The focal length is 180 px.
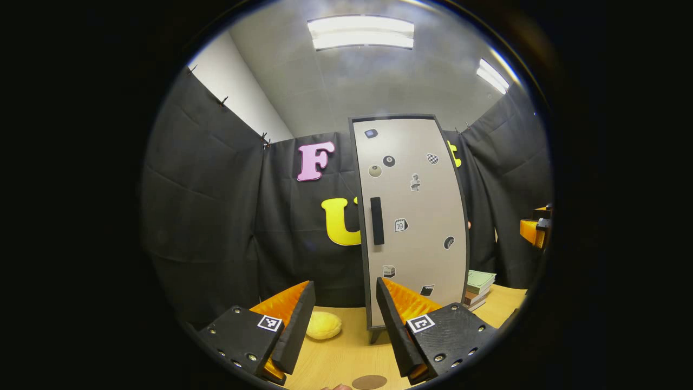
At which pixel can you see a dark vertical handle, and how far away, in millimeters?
(376, 220), 397 millimeters

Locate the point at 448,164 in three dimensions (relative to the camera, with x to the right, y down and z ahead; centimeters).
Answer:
(28.8, -10.3, 40.7)

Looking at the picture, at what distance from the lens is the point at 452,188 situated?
395mm

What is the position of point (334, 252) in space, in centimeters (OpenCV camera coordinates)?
(-4.0, 26.8, 70.8)

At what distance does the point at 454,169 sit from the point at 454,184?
4.8 cm

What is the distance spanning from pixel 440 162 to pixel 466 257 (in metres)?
0.304

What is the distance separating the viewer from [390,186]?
16.29 inches

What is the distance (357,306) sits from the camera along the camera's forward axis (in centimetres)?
65.0

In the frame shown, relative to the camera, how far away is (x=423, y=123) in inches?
17.22

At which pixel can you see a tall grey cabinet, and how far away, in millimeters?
(413, 216), 394 millimeters

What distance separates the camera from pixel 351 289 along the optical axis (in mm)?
671

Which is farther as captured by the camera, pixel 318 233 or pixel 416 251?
pixel 318 233

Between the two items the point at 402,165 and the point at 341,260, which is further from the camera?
the point at 341,260

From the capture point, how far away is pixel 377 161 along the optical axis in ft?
1.409

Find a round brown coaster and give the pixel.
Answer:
[368, 382]

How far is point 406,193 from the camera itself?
0.406m

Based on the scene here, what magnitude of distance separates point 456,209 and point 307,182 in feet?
2.046

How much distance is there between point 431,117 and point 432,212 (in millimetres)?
339

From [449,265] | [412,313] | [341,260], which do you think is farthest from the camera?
[341,260]

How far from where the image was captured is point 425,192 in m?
0.401
